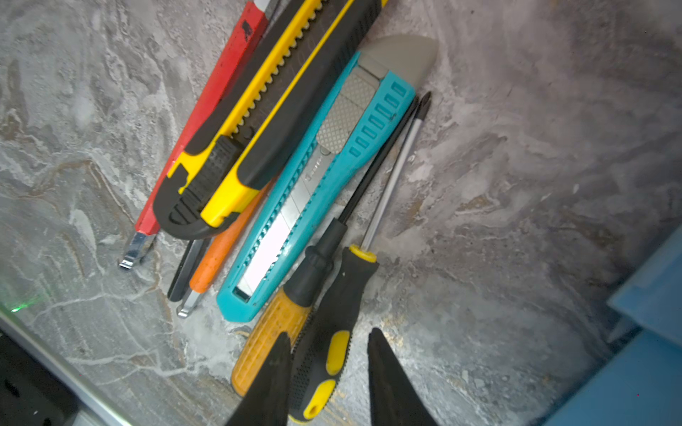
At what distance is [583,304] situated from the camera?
10.9 centimetres

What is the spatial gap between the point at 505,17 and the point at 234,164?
0.13 metres

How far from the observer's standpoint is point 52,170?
15.4cm

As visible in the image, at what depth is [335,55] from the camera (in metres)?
0.10

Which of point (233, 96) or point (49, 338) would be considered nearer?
point (233, 96)

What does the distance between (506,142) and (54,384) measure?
30.9cm

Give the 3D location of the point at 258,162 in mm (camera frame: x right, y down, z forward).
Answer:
(-28, -19, 101)

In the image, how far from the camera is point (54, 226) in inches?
6.21

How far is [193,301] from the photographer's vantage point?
0.14 meters

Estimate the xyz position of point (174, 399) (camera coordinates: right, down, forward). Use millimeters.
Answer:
(-97, 116, 153)

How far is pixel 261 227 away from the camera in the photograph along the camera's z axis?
12.0 centimetres

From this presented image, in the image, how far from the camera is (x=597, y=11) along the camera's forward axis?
98 mm

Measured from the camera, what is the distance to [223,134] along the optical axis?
0.10 m

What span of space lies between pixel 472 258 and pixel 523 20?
101 millimetres

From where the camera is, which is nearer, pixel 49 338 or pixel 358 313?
pixel 358 313

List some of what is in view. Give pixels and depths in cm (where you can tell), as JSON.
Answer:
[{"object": "red-sleeved hex key", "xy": [196, 120]}, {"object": "teal utility knife", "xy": [313, 185], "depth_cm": 11.7}, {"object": "black-and-yellow screwdriver", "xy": [343, 295], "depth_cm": 11.0}, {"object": "yellow-and-black utility knife", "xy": [265, 110], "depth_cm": 10.6}, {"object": "orange-handled screwdriver", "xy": [269, 332], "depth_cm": 11.5}]

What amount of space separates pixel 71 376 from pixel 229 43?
0.23m
